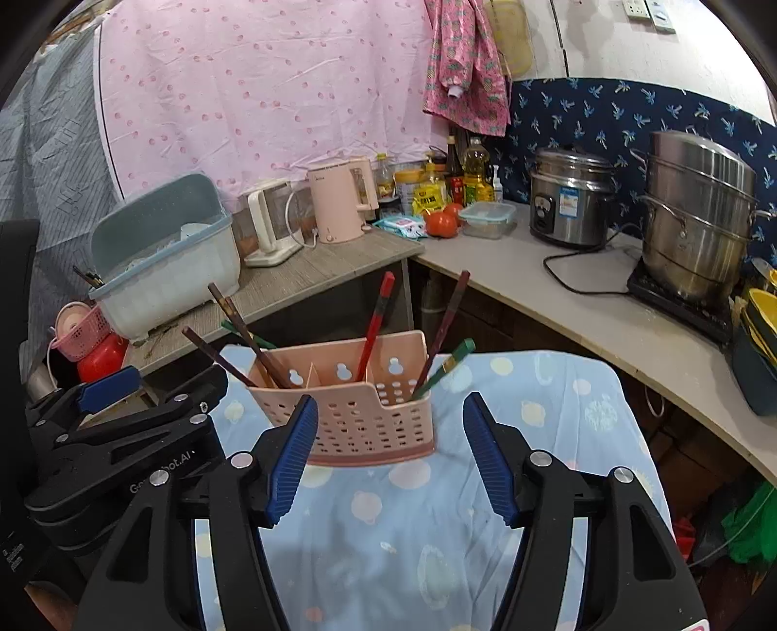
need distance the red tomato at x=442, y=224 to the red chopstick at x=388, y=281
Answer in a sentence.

The red tomato at x=442, y=224 and the red chopstick at x=388, y=281 are 60.0 cm apart.

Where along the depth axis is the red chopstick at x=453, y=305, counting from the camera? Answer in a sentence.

The distance between the lens and the red chopstick at x=453, y=305 is 28.2 cm.

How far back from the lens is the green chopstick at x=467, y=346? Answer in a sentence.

Seen from the camera, the green chopstick at x=467, y=346 lies at a depth of 19.7 cm.

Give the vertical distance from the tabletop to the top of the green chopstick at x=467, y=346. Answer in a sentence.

The top of the green chopstick at x=467, y=346 is 19.3 cm above the tabletop.

